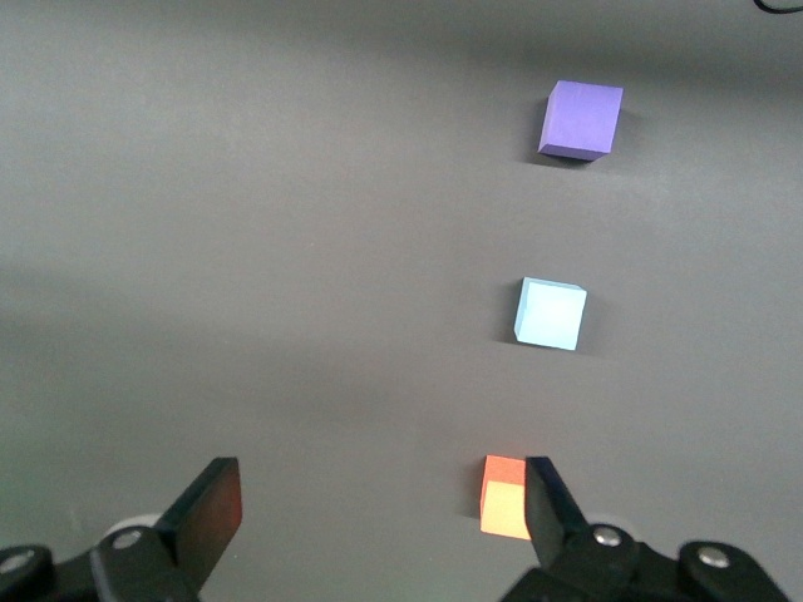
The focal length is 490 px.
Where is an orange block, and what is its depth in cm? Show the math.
Location: (503, 479)
Endpoints: (505, 458), (505, 536)
Size in the image = 536 - 458 = 78 px
Actual size: about 8.4 cm
Depth = focal length * actual size / size in the image = 490 * 8.4 / 78 = 52.8 cm
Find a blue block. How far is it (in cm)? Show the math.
Location: (550, 306)
Endpoints: (544, 345), (556, 282)
Size in the image = sqrt((556 - 544)^2 + (345 - 282)^2) = 64 px
Actual size: about 6.5 cm
Depth = focal length * actual size / size in the image = 490 * 6.5 / 64 = 49.8 cm
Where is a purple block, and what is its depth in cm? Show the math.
Location: (581, 109)
Endpoints: (573, 156), (587, 84)
Size in the image = sqrt((587 - 573)^2 + (156 - 84)^2) = 73 px
Actual size: about 6.7 cm
Depth = focal length * actual size / size in the image = 490 * 6.7 / 73 = 45.0 cm
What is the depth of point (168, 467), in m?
0.65
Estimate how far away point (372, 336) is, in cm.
58.4
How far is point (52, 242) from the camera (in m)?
0.63
